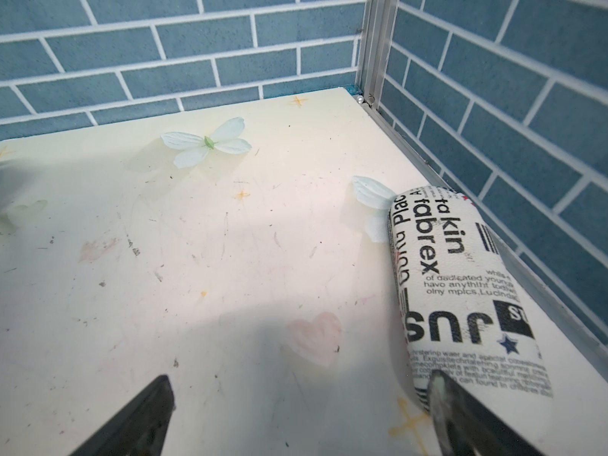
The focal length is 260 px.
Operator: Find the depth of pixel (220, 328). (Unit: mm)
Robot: 172 mm
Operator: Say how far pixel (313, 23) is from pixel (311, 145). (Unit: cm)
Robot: 17.3 cm
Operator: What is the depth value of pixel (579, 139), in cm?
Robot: 20.9 cm
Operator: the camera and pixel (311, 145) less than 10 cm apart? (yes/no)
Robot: no
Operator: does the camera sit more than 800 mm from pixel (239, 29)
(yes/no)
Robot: no
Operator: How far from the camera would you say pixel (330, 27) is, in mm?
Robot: 369 mm
